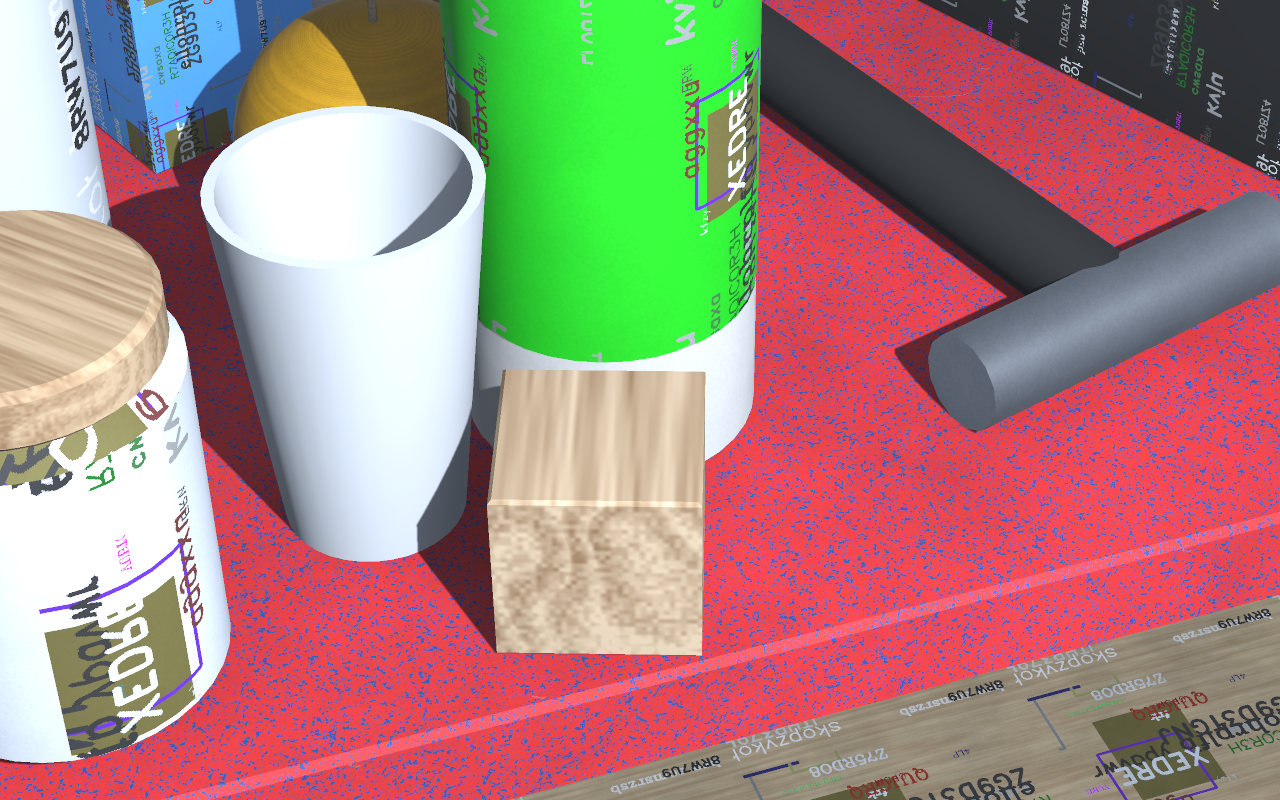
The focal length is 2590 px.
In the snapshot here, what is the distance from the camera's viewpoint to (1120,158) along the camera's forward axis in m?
0.77

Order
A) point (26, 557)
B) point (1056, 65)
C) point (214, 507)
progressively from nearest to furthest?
point (26, 557), point (214, 507), point (1056, 65)

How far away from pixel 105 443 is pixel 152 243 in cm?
21.7

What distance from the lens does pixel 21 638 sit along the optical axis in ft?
1.82

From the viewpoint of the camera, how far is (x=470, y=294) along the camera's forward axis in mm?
602

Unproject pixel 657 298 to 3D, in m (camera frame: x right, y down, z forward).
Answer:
(0.004, -0.024, 0.624)

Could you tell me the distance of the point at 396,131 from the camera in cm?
61.8

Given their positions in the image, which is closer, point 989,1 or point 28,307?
point 28,307

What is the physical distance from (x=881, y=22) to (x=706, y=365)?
225 mm

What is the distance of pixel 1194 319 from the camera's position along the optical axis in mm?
693

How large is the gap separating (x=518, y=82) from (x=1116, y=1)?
258 mm

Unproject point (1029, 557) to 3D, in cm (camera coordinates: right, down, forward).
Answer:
(9.6, 3.9, 63.7)

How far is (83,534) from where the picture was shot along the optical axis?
542mm

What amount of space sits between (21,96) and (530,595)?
18.1cm

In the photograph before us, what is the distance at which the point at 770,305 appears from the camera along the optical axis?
2.352ft

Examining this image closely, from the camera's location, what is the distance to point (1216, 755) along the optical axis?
69.32 inches

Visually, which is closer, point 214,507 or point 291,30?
point 214,507
